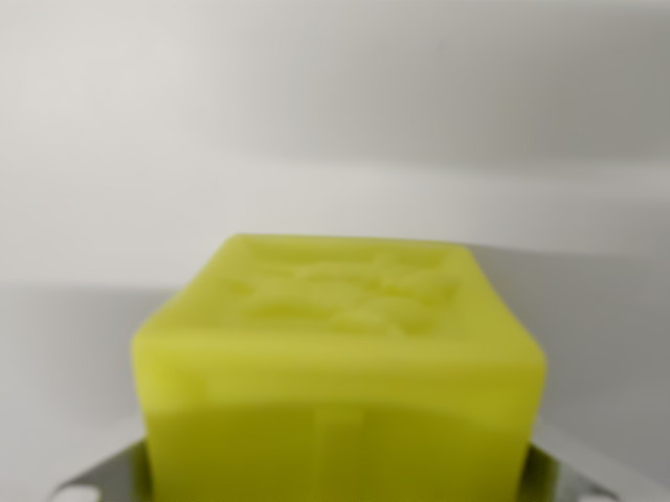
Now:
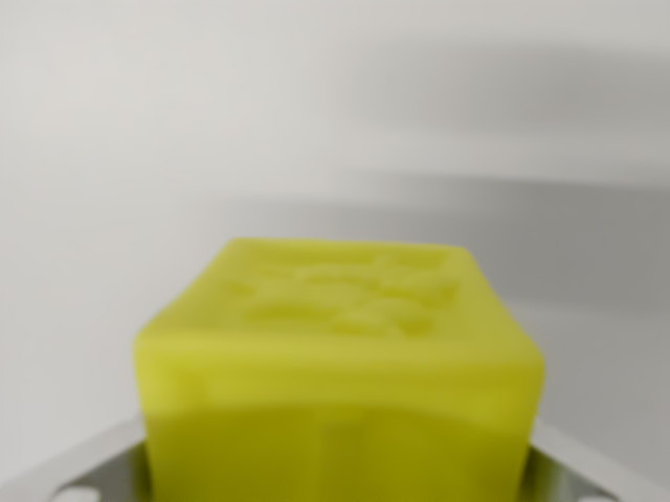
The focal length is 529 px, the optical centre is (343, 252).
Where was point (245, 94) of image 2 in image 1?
[122, 87]
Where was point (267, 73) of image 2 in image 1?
[168, 41]
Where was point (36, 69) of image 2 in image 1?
out of view
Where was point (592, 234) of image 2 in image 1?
out of view
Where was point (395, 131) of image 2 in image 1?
[447, 166]
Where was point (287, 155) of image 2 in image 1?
[219, 215]
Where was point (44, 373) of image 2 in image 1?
out of view
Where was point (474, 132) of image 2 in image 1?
[620, 168]
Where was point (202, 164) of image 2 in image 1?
[41, 234]
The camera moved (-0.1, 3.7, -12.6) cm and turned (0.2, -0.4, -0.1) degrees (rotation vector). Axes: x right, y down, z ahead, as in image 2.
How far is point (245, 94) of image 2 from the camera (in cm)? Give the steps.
Same point in image 1: (122, 87)
Lens distortion: small
Without the rotation = (122, 87) rotated by (-0.2, 0.4, 0.1) degrees = (127, 89)
Disparity in x = 127 - 245 = -118 px
Pixels from centre = 127 - 343 = -216 px
Depth = (focal length * move right - pixels from centre * move ahead) / disparity = (529 * (-0.1) - (-216) * (-12.6)) / (-118) = (-52.9 - 2721.6) / (-118) = -2774.5 / (-118) = 23.5 cm
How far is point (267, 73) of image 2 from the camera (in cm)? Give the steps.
Same point in image 1: (168, 41)
Lens distortion: small
Without the rotation = (168, 41) rotated by (-0.2, 0.4, 0.1) degrees = (173, 43)
Disparity in x = 173 - 267 = -94 px
Pixels from centre = 173 - 343 = -170 px
Depth = (focal length * move right - pixels from centre * move ahead) / disparity = (529 * (-0.1) - (-170) * (-12.6)) / (-94) = (-52.9 - 2142) / (-94) = -2194.9 / (-94) = 23.4 cm
